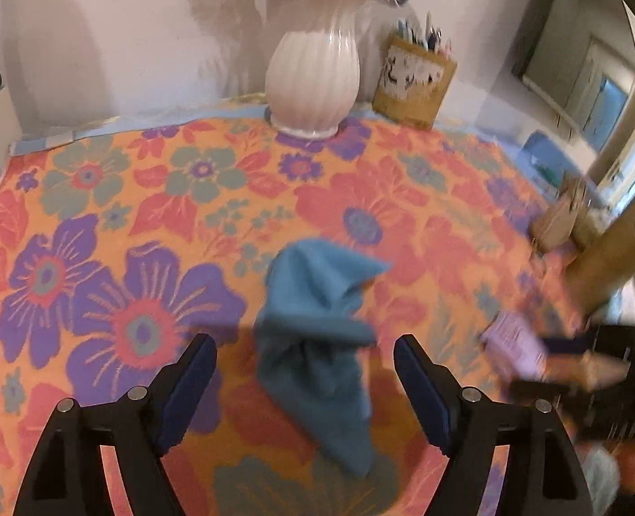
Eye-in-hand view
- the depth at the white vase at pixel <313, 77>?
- 20.3 centimetres
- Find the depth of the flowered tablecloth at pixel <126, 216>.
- 16.3 centimetres
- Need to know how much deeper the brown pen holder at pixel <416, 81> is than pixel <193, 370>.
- 20.7 centimetres
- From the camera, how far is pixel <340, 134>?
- 28.2 centimetres
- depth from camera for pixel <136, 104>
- 25.2 centimetres
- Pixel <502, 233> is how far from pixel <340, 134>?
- 20.8 centimetres
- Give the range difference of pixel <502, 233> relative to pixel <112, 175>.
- 7.3 centimetres
